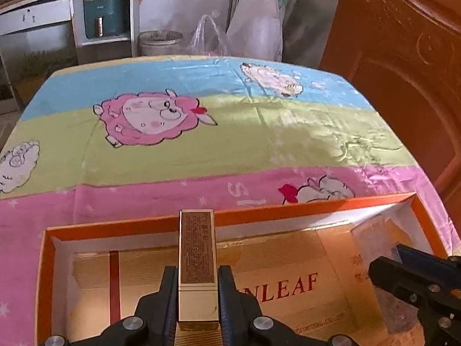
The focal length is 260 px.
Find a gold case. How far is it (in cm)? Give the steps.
Position in the image: (198, 250)
Edge pixels: (178, 270), (217, 269)
Size in the image = √((217 − 178)² + (270 − 269)²) = 39 px
Real size ≈ 1.8 cm
Distance from the camera = focal length × real size ÷ size in the image = 260 × 1.8 ÷ 39 = 12.0 cm
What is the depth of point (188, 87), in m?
0.301
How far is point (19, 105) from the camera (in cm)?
127.9
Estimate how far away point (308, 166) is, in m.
0.229
